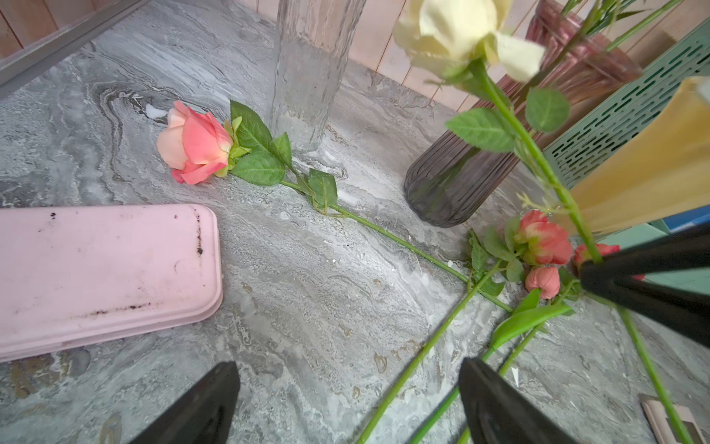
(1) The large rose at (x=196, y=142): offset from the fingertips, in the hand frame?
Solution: Left by 13.5 cm, then up by 5.1 cm, then forward by 16.6 cm
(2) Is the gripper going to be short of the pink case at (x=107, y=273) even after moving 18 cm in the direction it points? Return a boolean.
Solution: False
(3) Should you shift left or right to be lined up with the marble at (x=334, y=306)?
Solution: Left
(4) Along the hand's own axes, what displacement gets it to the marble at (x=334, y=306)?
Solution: Left by 1.4 cm, then down by 8.4 cm, then forward by 12.0 cm
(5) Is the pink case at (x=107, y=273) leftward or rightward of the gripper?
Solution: Left
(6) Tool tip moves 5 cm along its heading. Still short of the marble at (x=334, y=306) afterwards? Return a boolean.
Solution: True
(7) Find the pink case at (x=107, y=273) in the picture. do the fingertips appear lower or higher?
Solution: Lower
